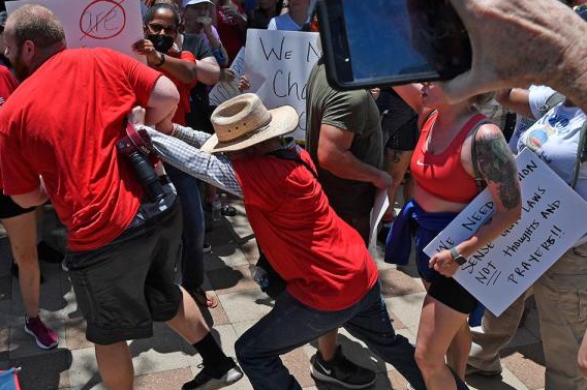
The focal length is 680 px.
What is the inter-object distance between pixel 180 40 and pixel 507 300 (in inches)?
114

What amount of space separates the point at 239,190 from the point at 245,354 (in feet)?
2.54

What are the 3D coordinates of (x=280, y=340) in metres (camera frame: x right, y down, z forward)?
(-0.06, 0.64, 3.09)

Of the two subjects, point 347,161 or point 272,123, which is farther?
point 347,161

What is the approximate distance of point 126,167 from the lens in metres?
2.94

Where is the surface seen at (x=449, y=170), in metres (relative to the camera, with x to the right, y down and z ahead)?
(0.65, -0.11, 2.92)

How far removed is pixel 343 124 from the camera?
11.8ft

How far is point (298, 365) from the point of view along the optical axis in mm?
3917

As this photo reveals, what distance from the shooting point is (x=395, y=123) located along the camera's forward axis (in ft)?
16.1

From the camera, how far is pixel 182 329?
3.42 metres

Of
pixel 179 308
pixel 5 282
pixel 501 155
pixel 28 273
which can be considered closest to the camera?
pixel 501 155

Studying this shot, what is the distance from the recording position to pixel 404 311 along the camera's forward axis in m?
4.49

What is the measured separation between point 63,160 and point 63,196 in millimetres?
156

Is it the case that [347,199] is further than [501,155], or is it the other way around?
[347,199]

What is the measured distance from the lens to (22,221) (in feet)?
12.6

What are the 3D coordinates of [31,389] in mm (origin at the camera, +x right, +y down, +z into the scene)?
(-1422, 1052, 3709)

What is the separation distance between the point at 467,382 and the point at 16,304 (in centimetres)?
287

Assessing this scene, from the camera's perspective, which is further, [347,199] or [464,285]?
[347,199]

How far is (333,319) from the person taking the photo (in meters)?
3.05

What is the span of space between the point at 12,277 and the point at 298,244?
281 cm

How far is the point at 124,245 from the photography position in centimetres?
288

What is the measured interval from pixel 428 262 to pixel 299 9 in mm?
2889

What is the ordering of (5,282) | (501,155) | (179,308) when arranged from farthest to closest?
1. (5,282)
2. (179,308)
3. (501,155)
